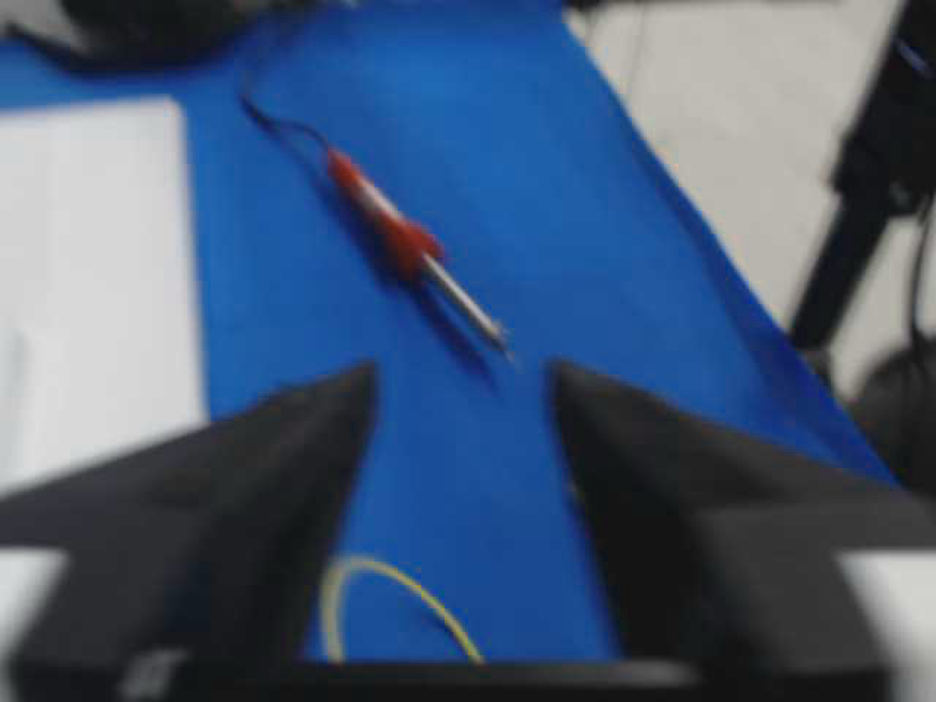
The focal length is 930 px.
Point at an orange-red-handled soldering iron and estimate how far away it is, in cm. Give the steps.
Location: (414, 249)
Endpoints: (396, 268), (435, 239)
Size in pixels = √((435 − 396)² + (268 − 239)²) = 49 px
True size ≈ 2.5 cm
Distance = focal length × true size / size in pixels = 930 × 2.5 / 49 = 47.4 cm
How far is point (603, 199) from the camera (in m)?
0.554
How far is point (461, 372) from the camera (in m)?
0.445
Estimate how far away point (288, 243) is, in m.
0.510
